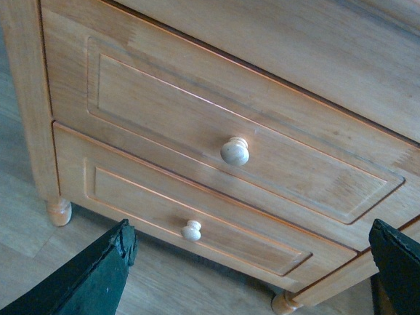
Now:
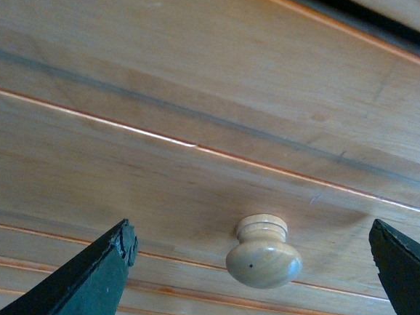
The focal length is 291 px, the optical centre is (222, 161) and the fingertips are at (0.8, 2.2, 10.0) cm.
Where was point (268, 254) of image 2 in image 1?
[234, 145]
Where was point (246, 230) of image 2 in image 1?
[230, 140]
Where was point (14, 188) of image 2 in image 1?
[148, 115]
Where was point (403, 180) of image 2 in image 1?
[286, 124]
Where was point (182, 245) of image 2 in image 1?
[206, 152]
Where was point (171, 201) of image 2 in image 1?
[203, 126]
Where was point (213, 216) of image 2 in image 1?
[219, 135]
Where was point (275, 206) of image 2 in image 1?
[242, 133]
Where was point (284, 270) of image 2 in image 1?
[240, 153]
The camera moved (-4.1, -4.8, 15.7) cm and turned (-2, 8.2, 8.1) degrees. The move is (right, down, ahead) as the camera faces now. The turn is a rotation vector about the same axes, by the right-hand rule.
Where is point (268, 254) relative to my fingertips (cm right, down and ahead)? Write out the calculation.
In image 1: (234, 145)
Lens distortion: small
With the camera's turn undone = (234, 145) rotated by (2, -8.2, -8.1) degrees = (189, 136)
Disparity in y = 136 - 254 = -118 px
Pixels from centre = 136 - 161 = -25 px
Depth = (focal length * move down - pixels from centre * move ahead) / disparity = (291 * (-4.8) - (-25) * 15.7) / (-118) = (-1396.8 - (-392.5)) / (-118) = -1004.3 / (-118) = 8.5 cm
Right of the camera = (x - centre x) * depth / focal length = (268 - 222) * 8.5 / 291 = 1.3 cm
Down from the camera = (y - centre y) * depth / focal length = (254 - 161) * 8.5 / 291 = 2.7 cm
From the fingertips = (right, down, depth) - fingertips = (1.3, 2.7, 8.5) - (0.8, 2.2, 10.0) = (0.5, 0.5, -1.5) cm
Would closing now pinch that exact spot? yes
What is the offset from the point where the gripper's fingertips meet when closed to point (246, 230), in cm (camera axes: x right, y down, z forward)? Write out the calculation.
In image 1: (230, 140)
Lens distortion: small
With the camera's turn undone = (230, 140) rotated by (2, -8.2, -8.1) degrees = (184, 132)
Disparity in y = 132 - 230 = -98 px
Pixels from centre = 132 - 161 = -29 px
Depth = (focal length * move down - pixels from centre * move ahead) / disparity = (291 * (-4.8) - (-29) * 15.7) / (-98) = (-1396.8 - (-455.3)) / (-98) = -941.5 / (-98) = 9.6 cm
Right of the camera = (x - centre x) * depth / focal length = (246 - 222) * 9.6 / 291 = 0.8 cm
Down from the camera = (y - centre y) * depth / focal length = (230 - 161) * 9.6 / 291 = 2.3 cm
From the fingertips = (right, down, depth) - fingertips = (0.8, 2.3, 9.6) - (0.8, 2.2, 10.0) = (0.0, 0.1, -0.4) cm
Would closing now pinch that exact spot? yes
